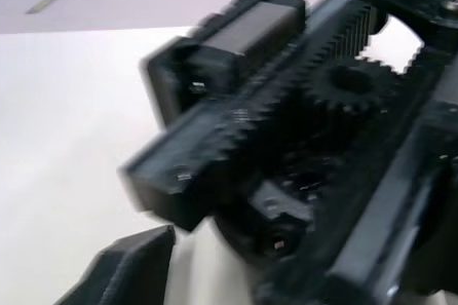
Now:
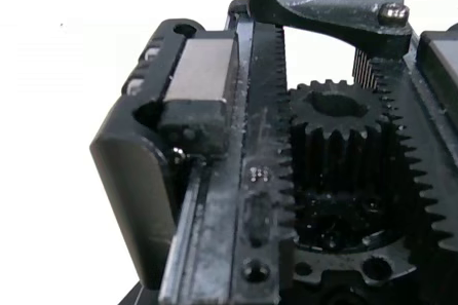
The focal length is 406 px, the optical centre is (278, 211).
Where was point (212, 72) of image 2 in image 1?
moved
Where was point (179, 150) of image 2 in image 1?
moved
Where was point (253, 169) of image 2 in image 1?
moved
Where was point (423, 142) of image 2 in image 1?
moved
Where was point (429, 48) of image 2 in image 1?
on the gripper
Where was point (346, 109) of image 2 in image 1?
on the gripper
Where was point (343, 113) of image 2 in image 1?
on the gripper
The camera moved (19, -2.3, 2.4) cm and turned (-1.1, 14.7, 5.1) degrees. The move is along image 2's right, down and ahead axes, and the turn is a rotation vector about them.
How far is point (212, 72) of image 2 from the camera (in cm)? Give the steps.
Match in image 1: it moved, so can't triangulate
Depth ≈ 6.1 cm
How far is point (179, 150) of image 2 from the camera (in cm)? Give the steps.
Match in image 1: it moved, so can't triangulate
Depth ≈ 5.6 cm
